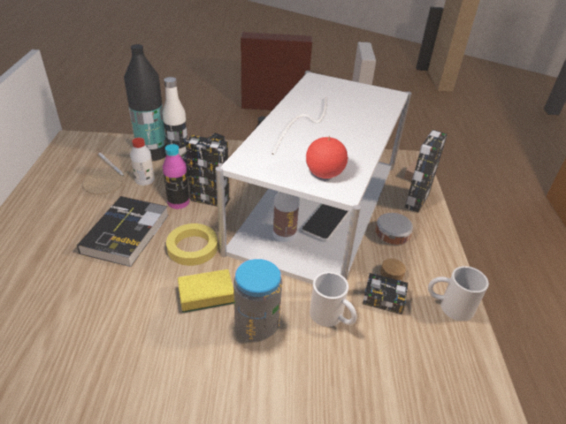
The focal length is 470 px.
Point (385, 260) appears at a camera distance of 1049 millimeters.
The range from the camera to the box at (204, 169) is 1133 millimeters.
The jar at (257, 299) and point (429, 235) are 527 millimeters apart.
Measured from the camera, the bottle at (175, 178) is 1125 millimeters away.
The camera sees point (241, 241) at a depth of 1085 millimeters.
Out of the jar at (257, 299) and point (82, 247), the one further from the camera is point (82, 247).
The mug at (458, 297) has a depth from the camera of 923 millimeters.
Judging by eye, point (284, 343) is 897 millimeters from the camera.
